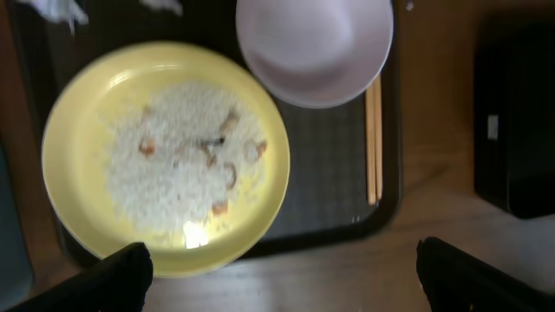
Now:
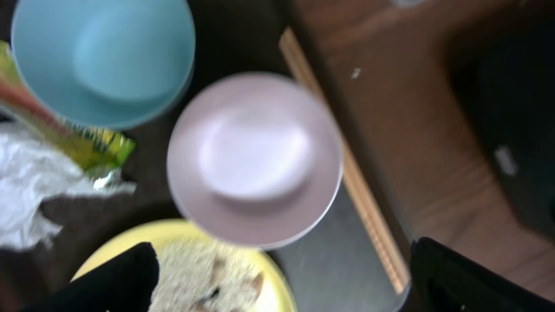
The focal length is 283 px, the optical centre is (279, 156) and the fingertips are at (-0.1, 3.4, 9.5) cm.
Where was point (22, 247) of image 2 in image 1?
[45, 13]
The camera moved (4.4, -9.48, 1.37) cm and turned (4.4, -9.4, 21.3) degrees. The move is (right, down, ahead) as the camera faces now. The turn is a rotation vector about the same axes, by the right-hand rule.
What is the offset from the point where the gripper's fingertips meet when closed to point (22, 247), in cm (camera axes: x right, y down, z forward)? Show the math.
In image 1: (45, 13)
Lens distortion: small
With the camera's turn undone = (45, 13) rotated by (-4.4, 9.4, -21.3) degrees = (92, 126)
Parallax in y = 126 − 247 = -121 px
Pixels from centre = 126 − 156 = -30 px
Depth = (focal length × move down − pixels from centre × move ahead) / parallax = (283 × (-9.48) − (-30) × 1.37) / (-121) = (-2682.84 − (-41.1)) / (-121) = -2641.74 / (-121) = 21.8 cm
Right of the camera ≈ -20.1 cm
Down from the camera ≈ 7.1 cm
From the fingertips = (right, down, depth) − fingertips = (-20.1, 7.1, 21.8) − (-0.1, 3.4, 9.5) = (-20.0, 3.7, 12.3) cm
Between the fingers? no
